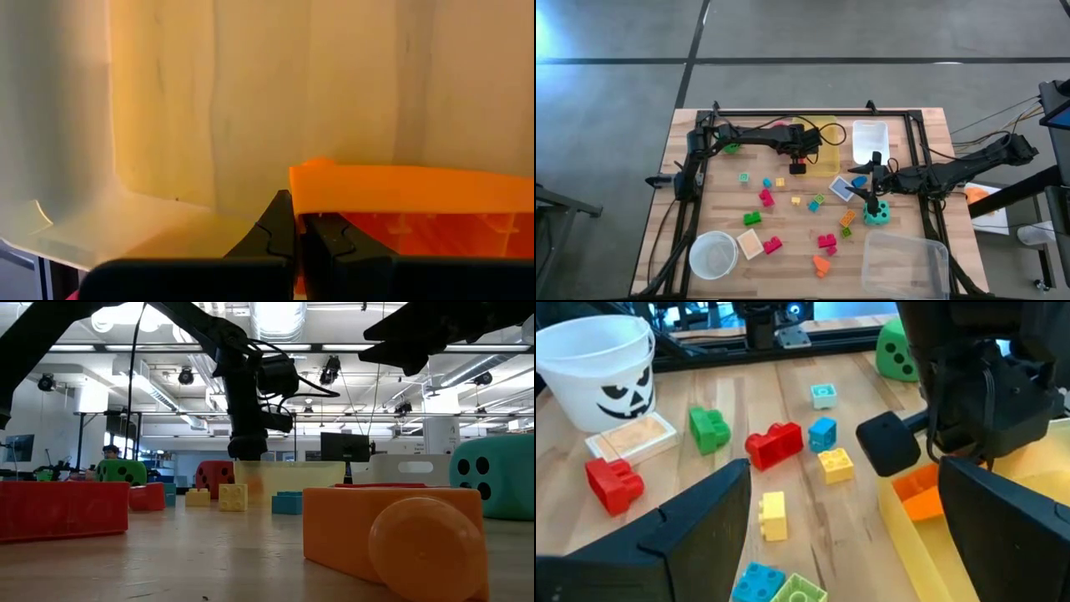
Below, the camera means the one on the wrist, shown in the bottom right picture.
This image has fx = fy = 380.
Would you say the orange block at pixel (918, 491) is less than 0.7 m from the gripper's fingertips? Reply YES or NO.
YES.
